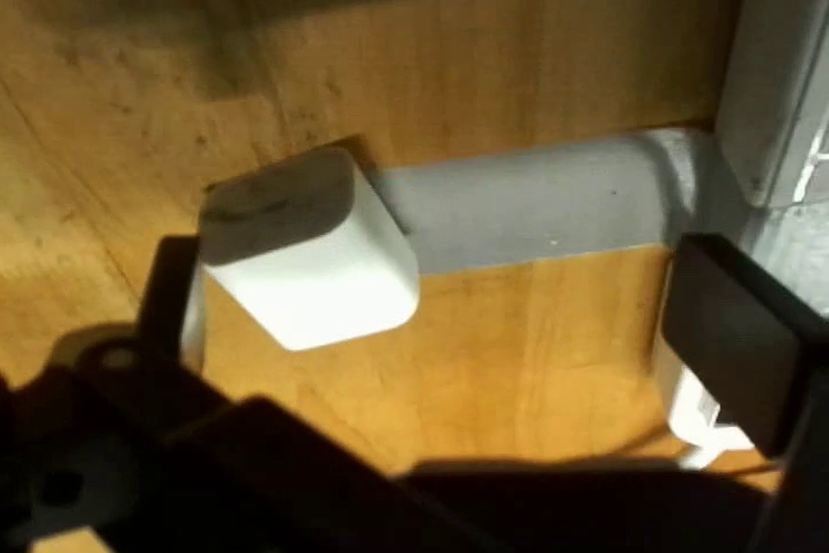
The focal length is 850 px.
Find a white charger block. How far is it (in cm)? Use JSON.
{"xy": [305, 249], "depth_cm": 19.1}
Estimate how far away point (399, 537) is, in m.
0.073
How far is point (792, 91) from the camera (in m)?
0.154
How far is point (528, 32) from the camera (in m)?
0.179
